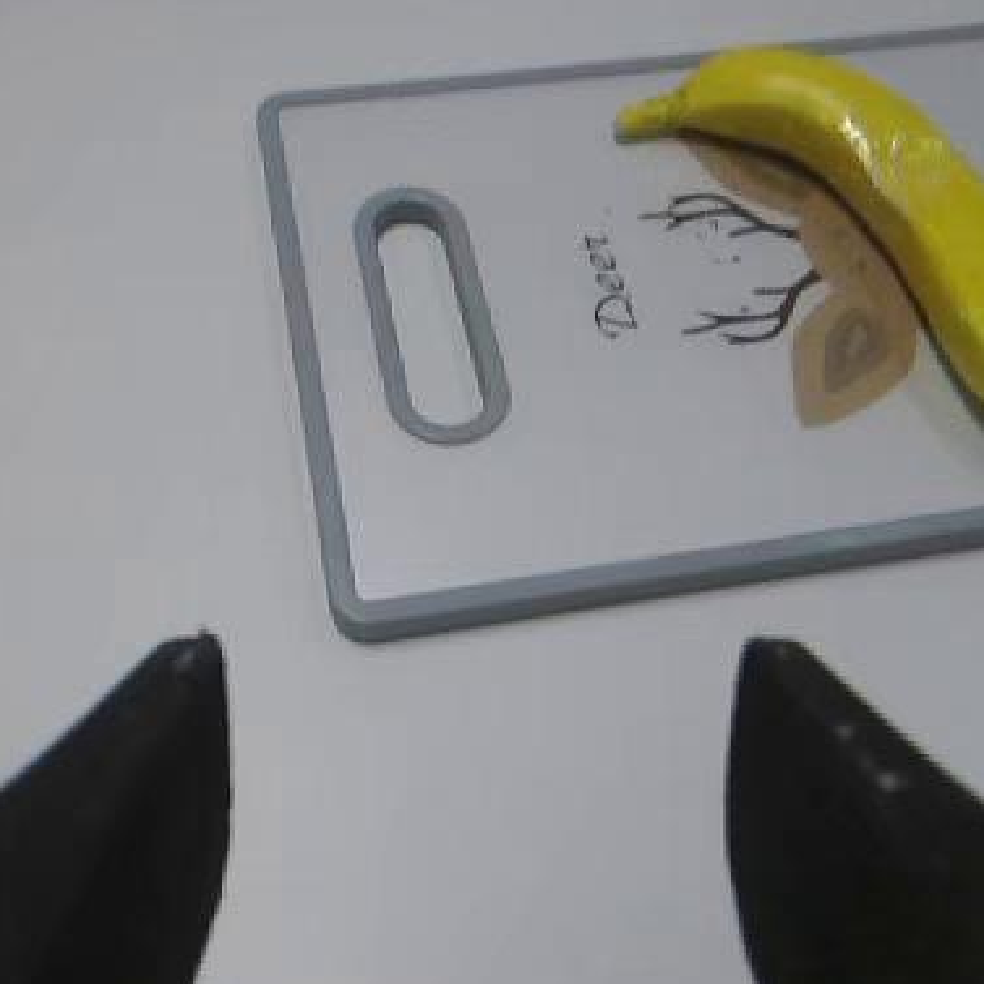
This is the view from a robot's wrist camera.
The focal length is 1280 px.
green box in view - no
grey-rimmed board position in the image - (x=371, y=512)
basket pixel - basket not found
